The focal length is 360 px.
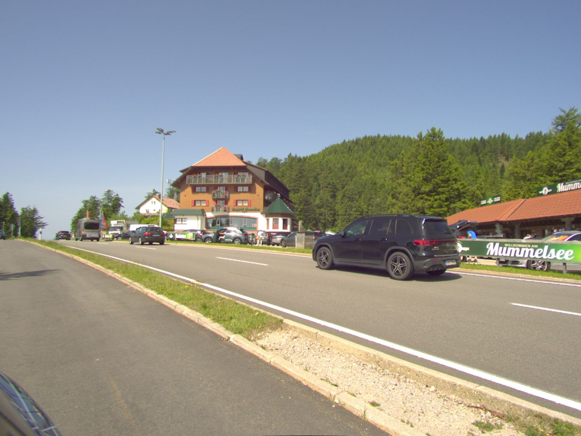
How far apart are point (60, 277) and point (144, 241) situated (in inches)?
684

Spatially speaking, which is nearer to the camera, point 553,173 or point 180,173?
point 553,173

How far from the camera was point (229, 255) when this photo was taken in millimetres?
17526

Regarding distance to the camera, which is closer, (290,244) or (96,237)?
(290,244)

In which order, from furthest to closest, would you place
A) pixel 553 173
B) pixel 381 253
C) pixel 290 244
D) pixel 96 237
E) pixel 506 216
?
pixel 553 173
pixel 96 237
pixel 506 216
pixel 290 244
pixel 381 253

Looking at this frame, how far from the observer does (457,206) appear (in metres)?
63.6

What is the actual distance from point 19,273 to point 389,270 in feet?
35.8

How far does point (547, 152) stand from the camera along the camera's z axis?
5980 cm

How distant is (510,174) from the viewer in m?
66.4

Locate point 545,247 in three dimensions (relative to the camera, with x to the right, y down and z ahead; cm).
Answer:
(724, 83, 997)

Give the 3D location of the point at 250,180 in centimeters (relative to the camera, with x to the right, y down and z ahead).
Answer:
(-819, -743, 7458)

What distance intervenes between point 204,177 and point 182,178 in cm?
469

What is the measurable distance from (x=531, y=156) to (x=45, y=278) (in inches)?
2931

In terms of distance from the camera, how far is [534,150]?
61.7m

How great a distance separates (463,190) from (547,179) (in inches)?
511

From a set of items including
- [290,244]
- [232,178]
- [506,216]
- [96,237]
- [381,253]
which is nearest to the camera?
[381,253]

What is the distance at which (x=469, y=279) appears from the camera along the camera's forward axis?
30.0ft

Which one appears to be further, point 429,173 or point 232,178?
point 232,178

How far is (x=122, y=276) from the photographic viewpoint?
9591 mm

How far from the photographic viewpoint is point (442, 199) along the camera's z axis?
60.5m

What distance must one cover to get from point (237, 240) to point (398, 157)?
167ft

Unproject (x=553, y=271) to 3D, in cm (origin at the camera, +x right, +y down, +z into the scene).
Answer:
(749, 149, 1001)

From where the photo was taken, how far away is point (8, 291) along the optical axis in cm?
829
